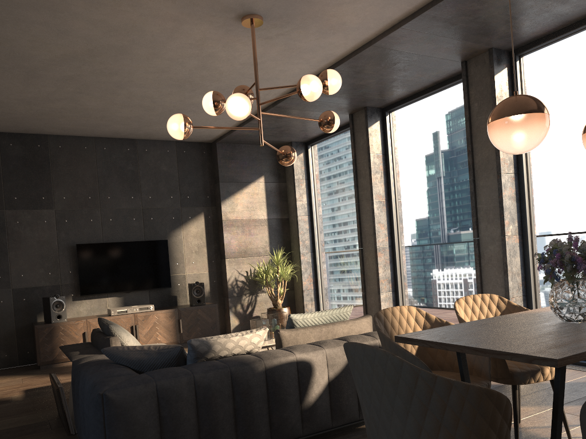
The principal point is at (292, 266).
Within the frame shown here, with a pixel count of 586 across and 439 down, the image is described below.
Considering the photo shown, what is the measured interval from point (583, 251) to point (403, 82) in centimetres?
398

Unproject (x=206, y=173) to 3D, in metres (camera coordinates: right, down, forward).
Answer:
(-1.36, -1.45, 7.93)

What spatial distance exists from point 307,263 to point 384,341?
566 centimetres

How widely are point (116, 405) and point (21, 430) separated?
1907mm

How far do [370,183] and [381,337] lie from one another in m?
4.21

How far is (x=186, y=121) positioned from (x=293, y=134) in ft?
13.7

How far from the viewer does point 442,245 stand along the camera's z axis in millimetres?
5941

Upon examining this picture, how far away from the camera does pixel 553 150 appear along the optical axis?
4.69 meters

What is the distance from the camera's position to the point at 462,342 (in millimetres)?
1996

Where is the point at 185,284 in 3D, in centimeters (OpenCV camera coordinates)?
(-164, 29, 773)

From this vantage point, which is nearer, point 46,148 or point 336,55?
point 336,55

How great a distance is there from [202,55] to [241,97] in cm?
138

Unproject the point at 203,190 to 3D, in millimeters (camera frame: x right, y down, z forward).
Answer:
(-1401, -1186, 7907)

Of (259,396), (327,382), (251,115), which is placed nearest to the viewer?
(259,396)

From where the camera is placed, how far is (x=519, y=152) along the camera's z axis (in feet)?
6.82

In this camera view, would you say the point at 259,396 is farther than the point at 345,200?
No

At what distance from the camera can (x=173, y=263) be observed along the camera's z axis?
25.1 ft

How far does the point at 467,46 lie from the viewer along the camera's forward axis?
475 cm

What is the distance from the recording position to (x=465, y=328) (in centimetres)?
233

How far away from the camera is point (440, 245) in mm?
5956

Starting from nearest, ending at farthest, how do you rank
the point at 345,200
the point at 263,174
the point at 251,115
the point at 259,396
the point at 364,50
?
the point at 259,396 < the point at 251,115 < the point at 364,50 < the point at 345,200 < the point at 263,174

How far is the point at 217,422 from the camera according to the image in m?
2.72

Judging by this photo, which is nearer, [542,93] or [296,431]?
[296,431]
